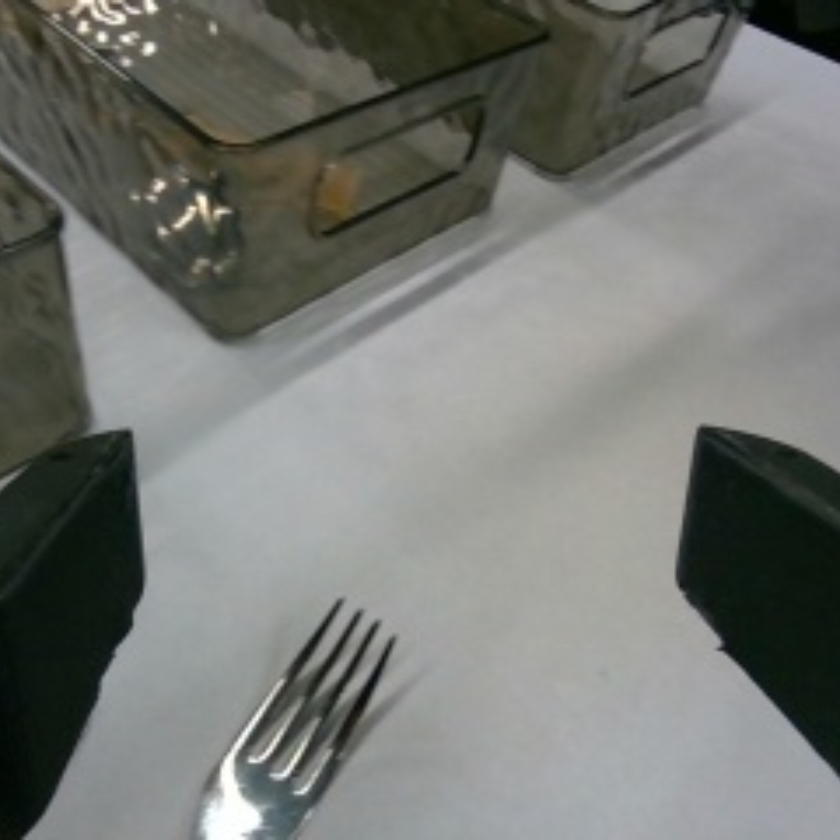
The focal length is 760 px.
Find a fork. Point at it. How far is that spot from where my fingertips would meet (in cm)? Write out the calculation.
Where the fingertips would meet: at (417, 471), depth ~ 11.4 cm
Fork: at (302, 743), depth ~ 18.3 cm
Ahead = object depth - fingertip depth = 18.3 - 11.4 = 6.9 cm
Right of the fingertips ~ -2.2 cm
Down from the fingertips ~ 7.1 cm
Straight-line distance = sqrt(ahead**2 + right**2 + down**2) = sqrt(6.9**2 + (-2.2)**2 + 7.1**2) = 10.1 cm
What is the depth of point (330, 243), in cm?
26.3
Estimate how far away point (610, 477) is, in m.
0.247
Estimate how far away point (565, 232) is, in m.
0.331
